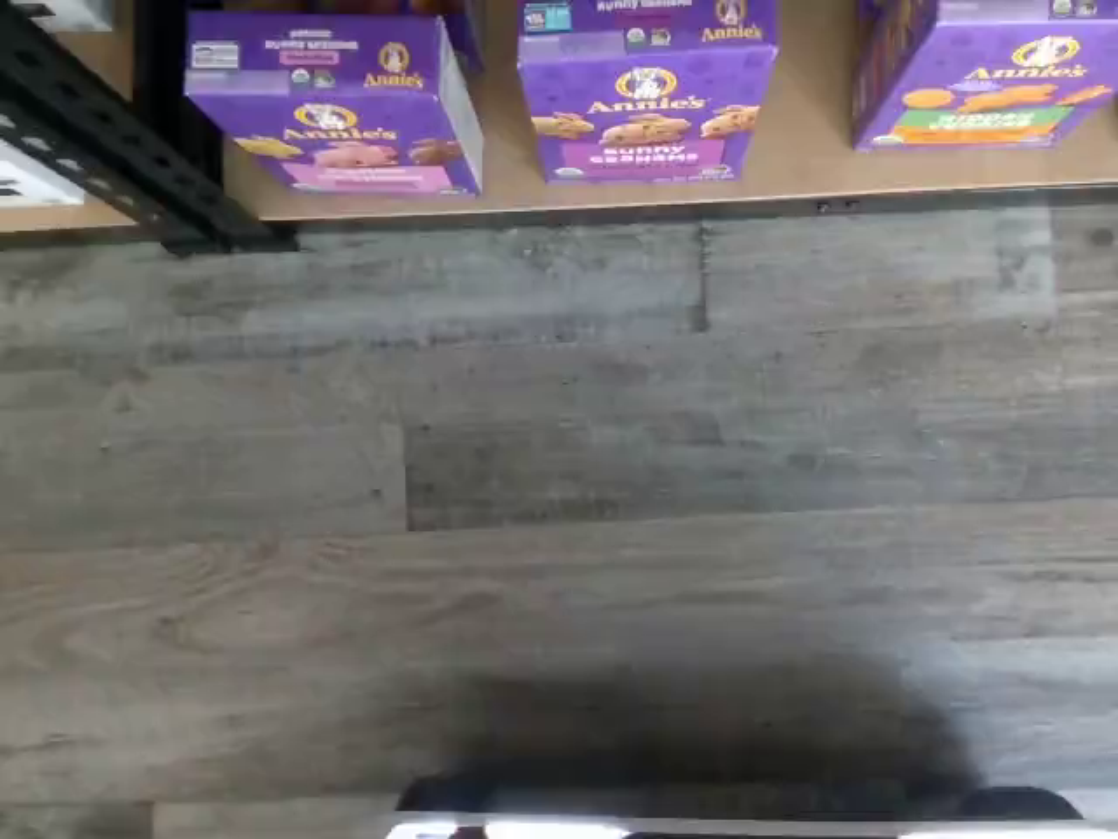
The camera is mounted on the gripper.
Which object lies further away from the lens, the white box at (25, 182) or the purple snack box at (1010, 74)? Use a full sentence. Of the white box at (25, 182) and the purple snack box at (1010, 74), the more distant from the viewpoint is the white box.
